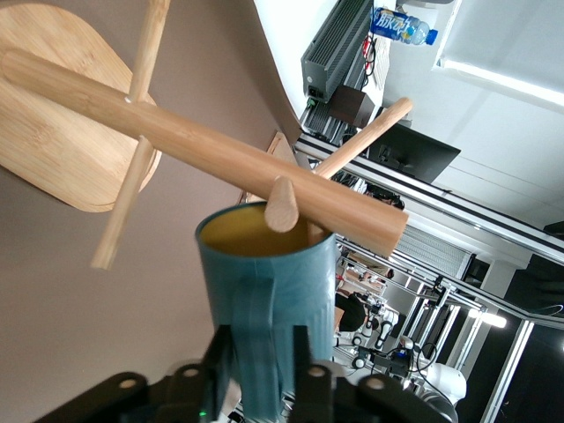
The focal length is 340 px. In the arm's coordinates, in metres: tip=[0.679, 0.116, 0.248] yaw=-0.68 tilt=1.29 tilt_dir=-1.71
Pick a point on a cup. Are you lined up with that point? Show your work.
Cup: pixel (269, 279)
Spot straight below the gripper: (263, 344)
Offset right in the picture ≈ 0.023 m
Offset up in the picture ≈ 0.026 m
Picture right, in the arm's axes = (cos(yaw), sin(yaw)) = (cos(-0.68), sin(-0.68)) = (0.778, -0.629)
Picture up, in the arm's axes = (-sin(yaw), cos(yaw)) = (0.629, 0.778)
Move = offset right * picture right + offset up * picture up = 0.023 * (0.778, -0.629) + 0.026 * (0.629, 0.778) = (0.034, 0.006) m
New position = tip + move = (0.679, 0.116) + (0.034, 0.006) = (0.713, 0.122) m
Distance to move = sqrt(0.034^2 + 0.006^2) = 0.035 m
Lined up (within 0.02 m)? 0.035 >= 0.02, so no
